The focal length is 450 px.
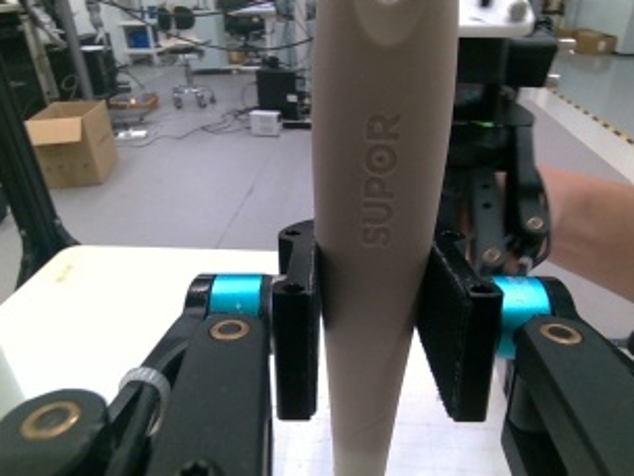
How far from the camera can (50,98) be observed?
330.3cm

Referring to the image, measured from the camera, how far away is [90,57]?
3411 mm

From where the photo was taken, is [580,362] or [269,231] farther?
[269,231]

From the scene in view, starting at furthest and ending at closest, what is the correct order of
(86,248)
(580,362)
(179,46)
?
(179,46) > (86,248) > (580,362)

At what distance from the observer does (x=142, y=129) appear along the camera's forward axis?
321.7cm

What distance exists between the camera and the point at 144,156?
2.796 meters

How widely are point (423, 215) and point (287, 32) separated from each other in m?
3.608

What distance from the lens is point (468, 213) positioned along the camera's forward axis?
0.189 metres

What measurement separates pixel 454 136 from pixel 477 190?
0.025m

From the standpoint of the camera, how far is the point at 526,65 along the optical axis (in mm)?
161

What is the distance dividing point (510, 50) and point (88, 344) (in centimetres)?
48.9

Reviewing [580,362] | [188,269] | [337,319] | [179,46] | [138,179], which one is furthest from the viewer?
[179,46]

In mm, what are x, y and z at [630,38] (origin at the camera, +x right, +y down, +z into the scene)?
(3322, -2112, 4670)

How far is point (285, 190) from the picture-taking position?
92.21 inches

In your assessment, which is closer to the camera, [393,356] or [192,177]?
[393,356]

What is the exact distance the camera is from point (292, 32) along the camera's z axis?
10.937 feet

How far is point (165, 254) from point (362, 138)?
607mm

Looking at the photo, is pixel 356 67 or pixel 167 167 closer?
pixel 356 67

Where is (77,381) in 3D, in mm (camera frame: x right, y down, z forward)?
(-232, 139, 439)

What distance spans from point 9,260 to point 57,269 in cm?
148.8

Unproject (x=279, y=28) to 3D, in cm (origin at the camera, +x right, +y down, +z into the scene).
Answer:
(-28.3, -160.0, 343.0)

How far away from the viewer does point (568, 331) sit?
0.070 metres

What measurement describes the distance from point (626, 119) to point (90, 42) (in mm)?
4142
